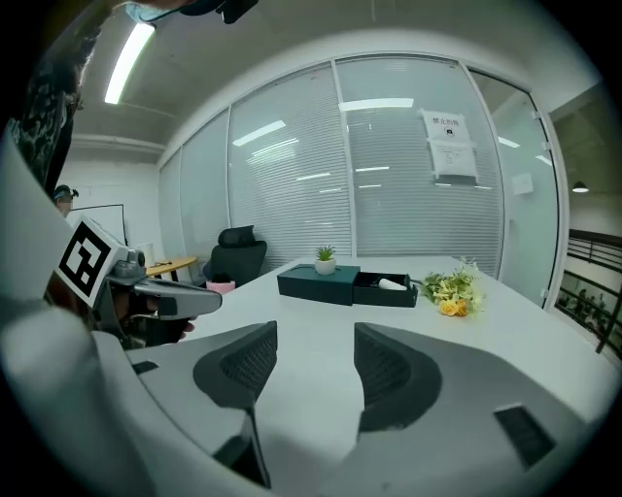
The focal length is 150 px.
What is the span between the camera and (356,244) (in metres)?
0.942

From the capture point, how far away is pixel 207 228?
57.12 inches

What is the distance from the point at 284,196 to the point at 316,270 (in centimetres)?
78.6

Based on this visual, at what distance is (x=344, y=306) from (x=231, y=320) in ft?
0.998

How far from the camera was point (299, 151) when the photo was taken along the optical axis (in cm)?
97.1

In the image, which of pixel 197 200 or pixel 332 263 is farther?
pixel 197 200

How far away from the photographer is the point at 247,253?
107.0cm

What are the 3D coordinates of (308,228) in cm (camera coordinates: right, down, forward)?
(-3.5, -16.2, 105.5)

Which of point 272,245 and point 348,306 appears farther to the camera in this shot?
point 272,245

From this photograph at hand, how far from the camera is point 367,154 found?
835mm

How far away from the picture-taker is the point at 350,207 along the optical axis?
91.7cm

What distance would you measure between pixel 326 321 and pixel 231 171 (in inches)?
60.09

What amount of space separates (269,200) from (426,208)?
1.127m

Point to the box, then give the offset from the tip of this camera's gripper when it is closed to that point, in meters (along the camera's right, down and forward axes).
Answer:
(320, 284), offset (0.026, 0.043, 0.302)

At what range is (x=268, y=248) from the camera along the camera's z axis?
47.37 inches

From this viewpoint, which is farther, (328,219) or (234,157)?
(234,157)

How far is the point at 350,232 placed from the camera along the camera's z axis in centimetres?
95.8

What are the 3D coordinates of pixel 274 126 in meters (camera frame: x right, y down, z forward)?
(-0.325, -1.044, 0.993)
